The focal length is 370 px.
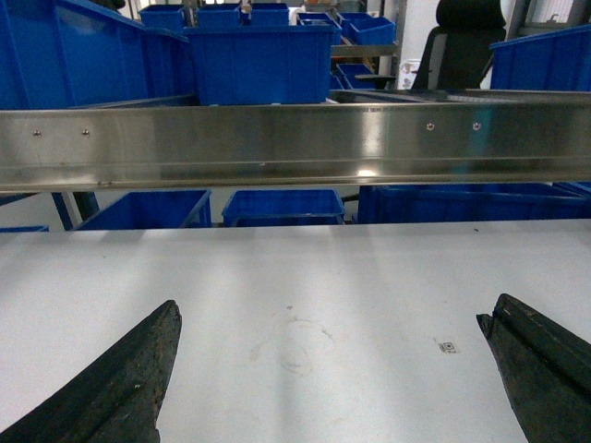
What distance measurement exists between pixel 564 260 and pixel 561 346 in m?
0.493

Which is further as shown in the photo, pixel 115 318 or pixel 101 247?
pixel 101 247

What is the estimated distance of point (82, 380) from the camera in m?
0.070

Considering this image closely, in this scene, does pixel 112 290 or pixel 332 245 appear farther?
pixel 332 245

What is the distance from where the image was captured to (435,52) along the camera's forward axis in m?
1.776

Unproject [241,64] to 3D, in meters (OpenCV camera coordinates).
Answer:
(-0.150, -0.396, 0.874)

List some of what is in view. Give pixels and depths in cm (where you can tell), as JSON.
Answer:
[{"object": "large deep blue bin", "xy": [65, 55], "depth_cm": 53.5}, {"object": "black chair", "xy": [466, 41]}]

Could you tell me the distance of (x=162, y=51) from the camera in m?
0.859

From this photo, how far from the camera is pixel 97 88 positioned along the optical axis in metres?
0.633

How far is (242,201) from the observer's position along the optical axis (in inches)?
57.68

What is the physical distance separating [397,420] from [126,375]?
0.887 feet

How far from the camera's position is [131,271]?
1.520ft

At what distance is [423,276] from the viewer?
451 mm

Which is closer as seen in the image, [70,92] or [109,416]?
[109,416]

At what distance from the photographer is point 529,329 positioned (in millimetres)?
86

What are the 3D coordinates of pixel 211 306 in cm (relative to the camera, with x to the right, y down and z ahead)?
(-10.2, 8.1, 40.6)

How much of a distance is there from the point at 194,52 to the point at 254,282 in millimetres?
661

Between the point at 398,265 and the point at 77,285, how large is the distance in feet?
1.275
